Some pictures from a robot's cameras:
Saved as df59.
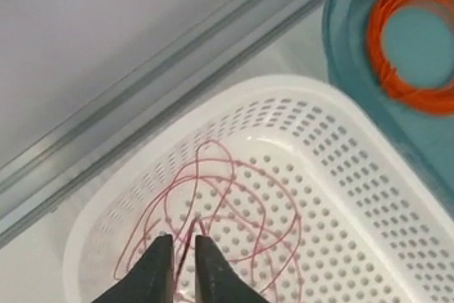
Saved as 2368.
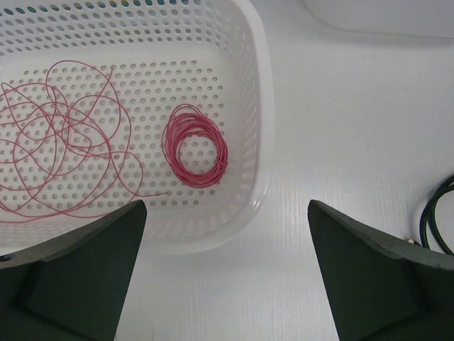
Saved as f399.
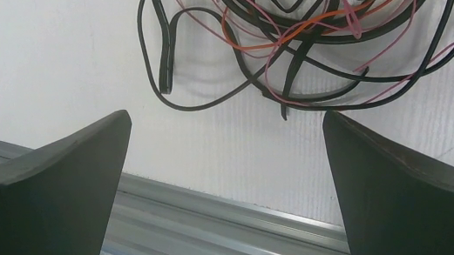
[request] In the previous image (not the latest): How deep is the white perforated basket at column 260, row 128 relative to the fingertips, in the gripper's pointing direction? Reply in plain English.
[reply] The approach depth from the fingertips to the white perforated basket at column 260, row 128 is about 9.2 cm.
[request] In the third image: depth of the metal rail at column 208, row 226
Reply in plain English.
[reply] The estimated depth of the metal rail at column 208, row 226 from the camera is 30.7 cm.
